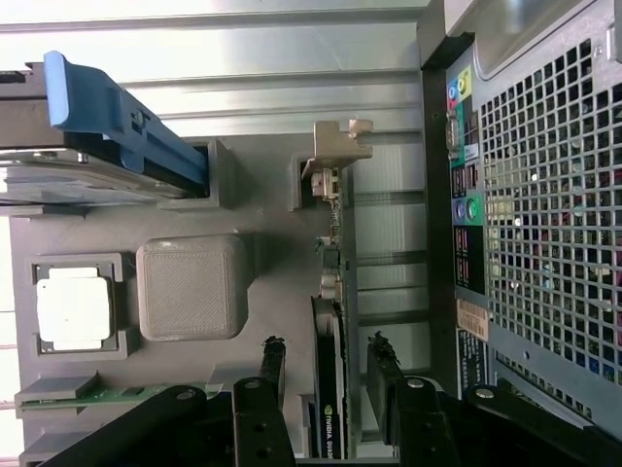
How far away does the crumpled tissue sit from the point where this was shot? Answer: The camera can't see the crumpled tissue from here.
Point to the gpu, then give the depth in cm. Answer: (331, 291), 17.5 cm
